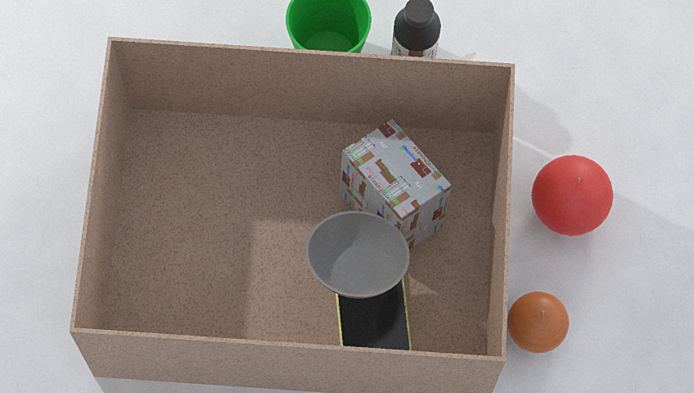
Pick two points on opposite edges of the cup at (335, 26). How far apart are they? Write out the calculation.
True size ≈ 8.8 cm
Edges: (286, 26), (370, 26)
Apparent size = 370 - 286 = 84 px
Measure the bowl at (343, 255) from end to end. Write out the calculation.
True size ≈ 10.3 cm
Edges: (305, 255), (409, 255)
Apparent size = 409 - 305 = 104 px
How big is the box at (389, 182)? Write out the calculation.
True size ≈ 12.9 cm
Edges: (354, 143), (434, 232)
Apparent size = √((434 - 354)² + (232 - 143)²) = 120 px
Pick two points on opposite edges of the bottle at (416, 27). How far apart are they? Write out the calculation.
True size ≈ 4.8 cm
Edges: (393, 26), (439, 29)
Apparent size = √((439 - 393)² + (29 - 26)²) = 46 px
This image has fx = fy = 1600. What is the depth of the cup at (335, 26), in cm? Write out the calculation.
Depth = focal length × true size / apparent size = 1600 × 8.8 / 84 = 167.6 cm
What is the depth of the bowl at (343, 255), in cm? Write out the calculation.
Depth = focal length × true size / apparent size = 1600 × 10.3 / 104 = 158.5 cm
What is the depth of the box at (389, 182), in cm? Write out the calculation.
Depth = focal length × true size / apparent size = 1600 × 12.9 / 120 = 172.0 cm
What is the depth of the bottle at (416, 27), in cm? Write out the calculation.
Depth = focal length × true size / apparent size = 1600 × 4.8 / 46 = 167.0 cm
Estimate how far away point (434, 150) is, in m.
1.72
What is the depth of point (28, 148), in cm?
171.1
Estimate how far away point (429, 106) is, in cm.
166.9
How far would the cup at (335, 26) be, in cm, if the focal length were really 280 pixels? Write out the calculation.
Depth = focal length × true size / apparent size = 280 × 8.8 / 84 = 29.3 cm
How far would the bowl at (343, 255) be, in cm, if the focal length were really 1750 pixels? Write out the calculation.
Depth = focal length × true size / apparent size = 1750 × 10.3 / 104 = 173.3 cm
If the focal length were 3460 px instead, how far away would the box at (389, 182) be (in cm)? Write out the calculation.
Depth = focal length × true size / apparent size = 3460 × 12.9 / 120 = 371.9 cm
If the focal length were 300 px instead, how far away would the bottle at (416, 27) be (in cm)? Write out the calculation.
Depth = focal length × true size / apparent size = 300 × 4.8 / 46 = 31.3 cm
